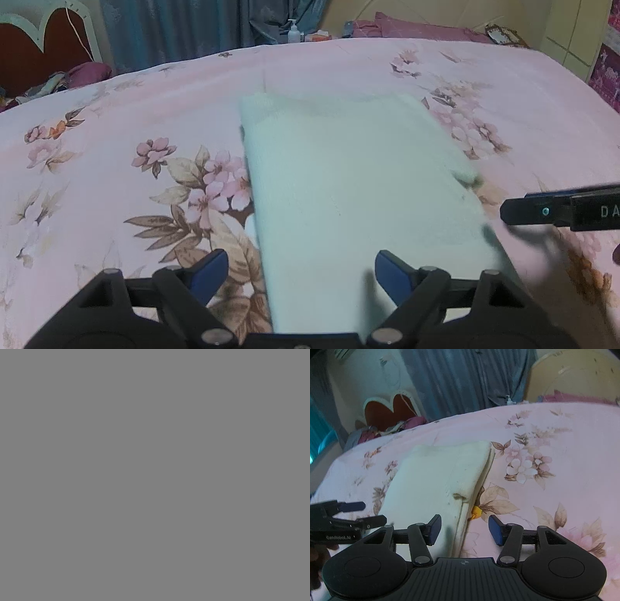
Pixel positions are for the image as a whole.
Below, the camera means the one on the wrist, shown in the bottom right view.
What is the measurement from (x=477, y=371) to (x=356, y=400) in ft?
6.354

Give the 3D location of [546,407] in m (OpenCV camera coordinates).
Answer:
(0.267, -0.249, 0.374)

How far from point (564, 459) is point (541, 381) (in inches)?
53.64

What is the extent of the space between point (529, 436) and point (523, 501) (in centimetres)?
18.2

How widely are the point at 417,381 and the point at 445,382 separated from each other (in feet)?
1.177

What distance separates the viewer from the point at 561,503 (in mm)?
177

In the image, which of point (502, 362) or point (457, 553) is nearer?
point (457, 553)

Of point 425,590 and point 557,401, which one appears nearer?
point 425,590

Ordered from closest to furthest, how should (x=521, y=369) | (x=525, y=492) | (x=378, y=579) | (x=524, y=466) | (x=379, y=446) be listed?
(x=378, y=579), (x=525, y=492), (x=524, y=466), (x=379, y=446), (x=521, y=369)

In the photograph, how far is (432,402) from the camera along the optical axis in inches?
56.78

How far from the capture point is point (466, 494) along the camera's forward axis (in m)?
0.203

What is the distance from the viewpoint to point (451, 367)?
3.644ft

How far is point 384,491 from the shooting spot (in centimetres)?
33.0

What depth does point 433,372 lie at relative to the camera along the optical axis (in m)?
1.169

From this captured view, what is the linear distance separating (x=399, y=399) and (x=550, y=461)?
6.295 feet

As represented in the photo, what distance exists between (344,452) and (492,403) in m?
2.227

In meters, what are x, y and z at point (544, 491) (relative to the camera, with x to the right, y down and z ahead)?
(0.123, 0.014, 0.200)

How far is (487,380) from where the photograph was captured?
3.800ft

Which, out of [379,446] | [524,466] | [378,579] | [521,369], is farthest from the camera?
[521,369]

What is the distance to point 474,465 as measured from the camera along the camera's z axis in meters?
0.243

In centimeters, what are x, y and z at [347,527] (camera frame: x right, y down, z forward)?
(-14.9, 5.7, 13.0)

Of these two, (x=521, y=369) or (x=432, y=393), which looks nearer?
(x=521, y=369)

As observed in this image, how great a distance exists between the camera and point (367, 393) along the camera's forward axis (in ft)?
4.814
